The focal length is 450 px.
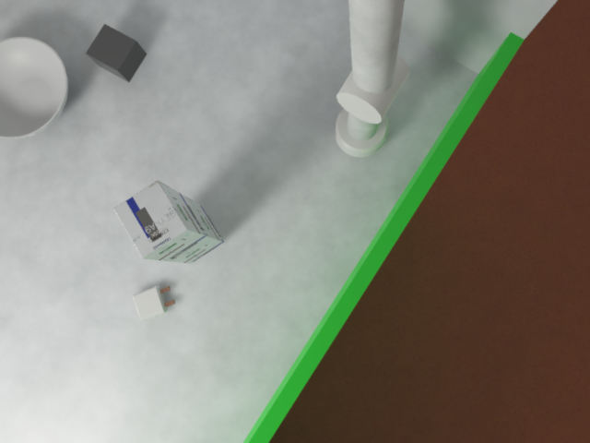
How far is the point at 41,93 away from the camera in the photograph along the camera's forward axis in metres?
0.75

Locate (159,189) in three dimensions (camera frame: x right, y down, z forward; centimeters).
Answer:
(-15.8, -3.7, 51.8)

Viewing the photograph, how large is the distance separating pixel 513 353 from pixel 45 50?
1.44m

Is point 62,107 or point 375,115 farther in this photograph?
point 62,107

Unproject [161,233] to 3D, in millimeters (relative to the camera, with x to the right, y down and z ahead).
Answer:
(-152, 13, 511)

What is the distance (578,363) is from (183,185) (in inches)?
52.43

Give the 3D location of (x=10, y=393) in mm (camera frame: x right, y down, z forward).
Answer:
(-440, 266, 692)

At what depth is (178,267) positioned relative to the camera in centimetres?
70.0

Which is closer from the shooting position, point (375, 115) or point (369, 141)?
point (375, 115)

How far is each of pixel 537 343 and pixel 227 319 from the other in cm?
113.1

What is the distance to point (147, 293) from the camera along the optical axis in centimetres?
68.2

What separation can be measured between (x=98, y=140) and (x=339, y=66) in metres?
0.41

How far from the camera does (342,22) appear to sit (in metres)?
0.73

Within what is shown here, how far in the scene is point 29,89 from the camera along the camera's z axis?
748 millimetres

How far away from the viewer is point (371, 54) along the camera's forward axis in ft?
1.39

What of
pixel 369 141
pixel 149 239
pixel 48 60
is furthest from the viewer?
pixel 48 60

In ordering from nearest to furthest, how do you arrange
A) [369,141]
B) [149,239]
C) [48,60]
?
[149,239] < [369,141] < [48,60]

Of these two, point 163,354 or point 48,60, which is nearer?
point 163,354

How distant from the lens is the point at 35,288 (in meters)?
0.71

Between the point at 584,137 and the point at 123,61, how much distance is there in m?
1.43

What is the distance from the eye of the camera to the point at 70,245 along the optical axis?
71.5 cm

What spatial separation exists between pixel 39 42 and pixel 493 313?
1.37 meters

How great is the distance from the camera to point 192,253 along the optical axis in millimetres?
636
